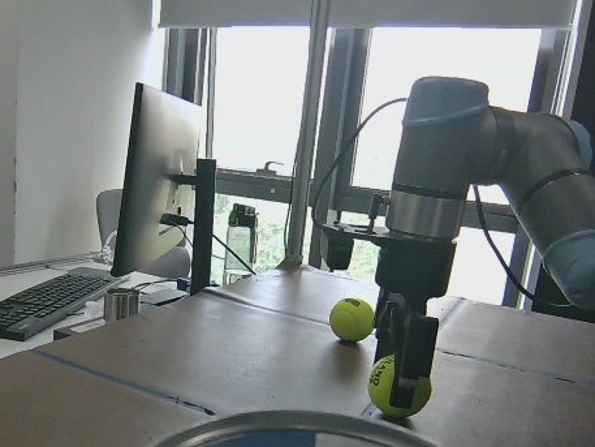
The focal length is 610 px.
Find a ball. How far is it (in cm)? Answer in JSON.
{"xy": [350, 317], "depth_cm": 87.3}
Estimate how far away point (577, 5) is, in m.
2.140
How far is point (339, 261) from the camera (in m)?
0.603
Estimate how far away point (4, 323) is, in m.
1.081
